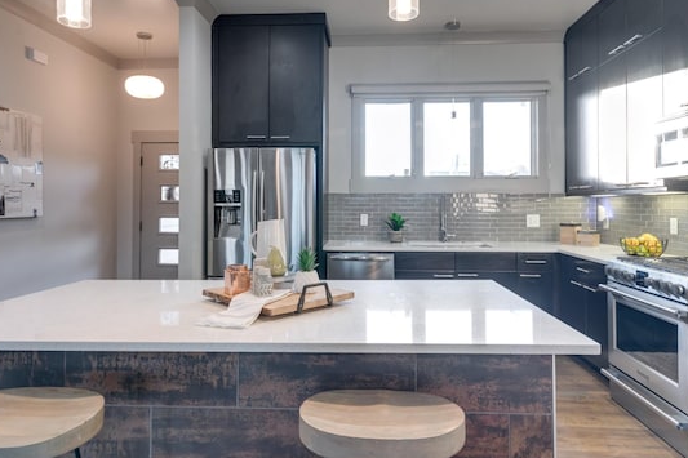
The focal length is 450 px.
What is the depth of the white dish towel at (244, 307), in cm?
147.9
